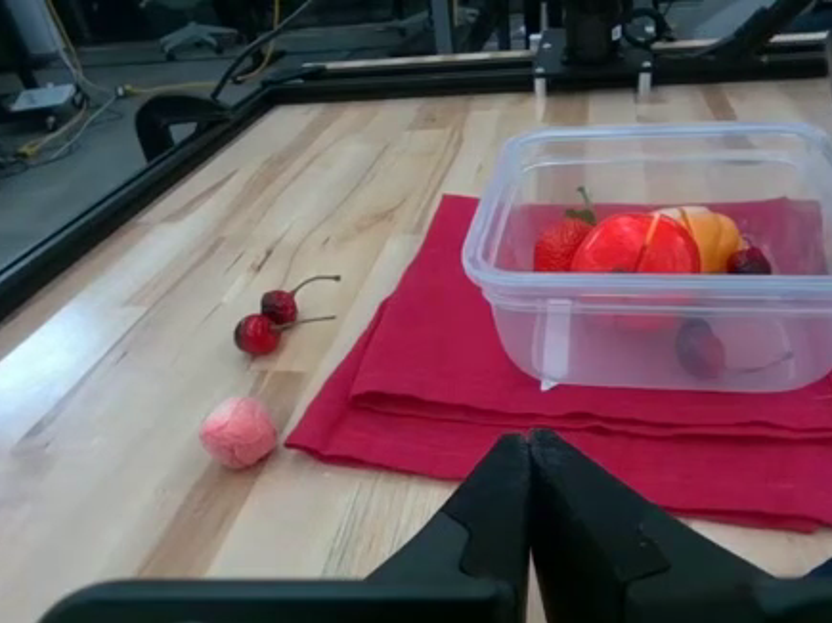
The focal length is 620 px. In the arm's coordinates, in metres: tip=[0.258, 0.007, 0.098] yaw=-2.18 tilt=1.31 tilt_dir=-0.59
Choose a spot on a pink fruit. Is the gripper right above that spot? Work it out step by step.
Pink fruit: pixel (240, 430)
Where the gripper would land: below the image
Gap right in the image ~ -0.115 m
Gap up in the image ~ 0.118 m
Image right, in the arm's axes = (cos(yaw), sin(yaw)) = (cos(-2.18), sin(-2.18)) = (-0.572, -0.820)
Image up, in the arm's axes = (-sin(yaw), cos(yaw)) = (0.820, -0.572)
Move = gap right * image right + gap up * image up = -0.115 * (-0.572, -0.820) + 0.118 * (0.820, -0.572) = (0.163, 0.027) m
New position = tip + move = (0.258, 0.007) + (0.163, 0.027) = (0.421, 0.034) m
Distance to move = sqrt(0.163**2 + 0.027**2) = 0.165 m
Lined up (within 0.02 m)? 0.165 >= 0.02, so no
